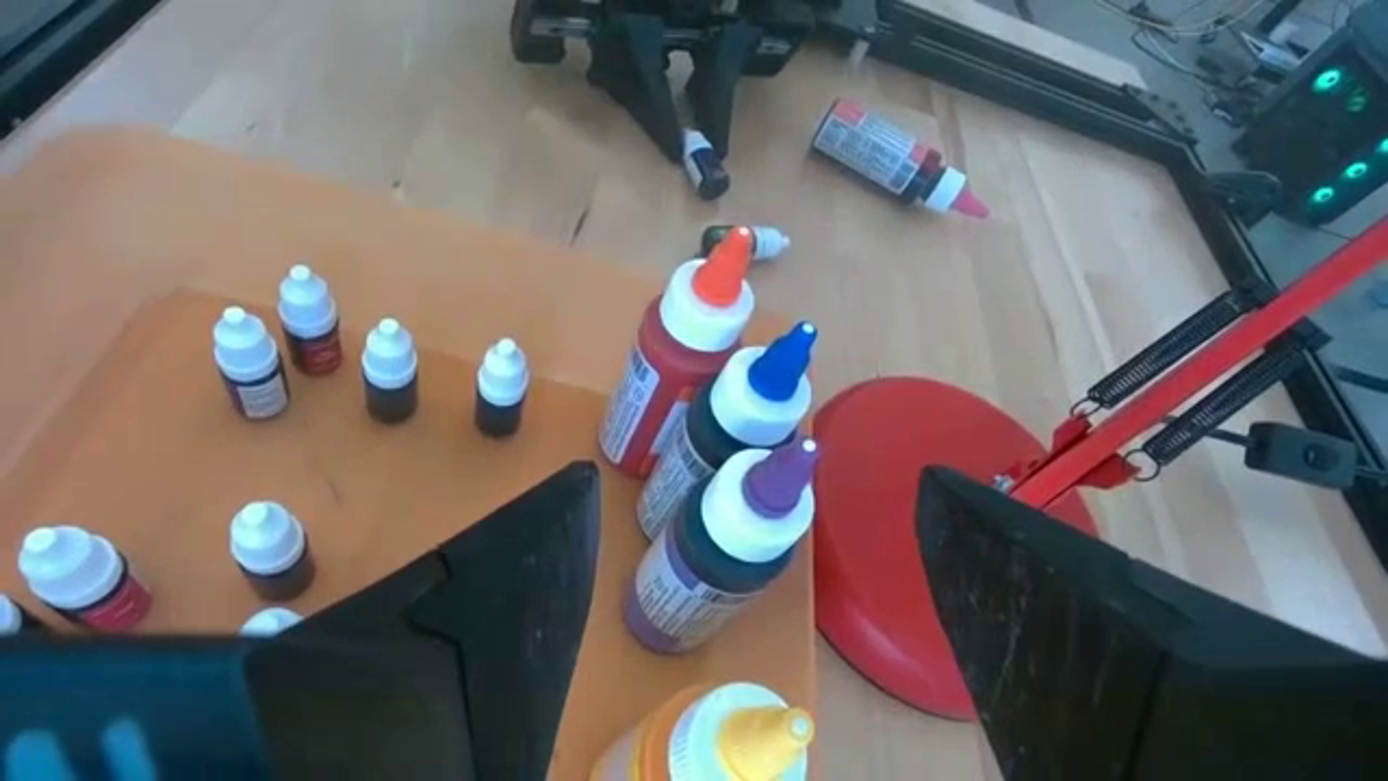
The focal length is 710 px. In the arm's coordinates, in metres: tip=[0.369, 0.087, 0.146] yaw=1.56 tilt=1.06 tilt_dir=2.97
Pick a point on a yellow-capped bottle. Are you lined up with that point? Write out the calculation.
Yellow-capped bottle: pixel (716, 740)
Going straight down, the gripper lands at: (587, 738)
Offset right in the picture ~ 0.012 m
Offset up in the picture ~ -0.020 m
Picture right, in the arm's axes = (cos(yaw), sin(yaw)) = (cos(1.56), sin(1.56)) = (0.011, 1.000)
Picture up, in the arm's axes = (-sin(yaw), cos(yaw)) = (-1.000, 0.011)
Move = offset right * picture right + offset up * picture up = 0.012 * (0.011, 1.000) + (-0.020) * (-1.000, 0.011) = (0.020, 0.012) m
Target = tip + move = (0.369, 0.087) + (0.020, 0.012) = (0.389, 0.099) m
Distance to move = sqrt(0.020**2 + 0.012**2) = 0.023 m
Lined up (within 0.02 m)? 0.023 >= 0.02, so no
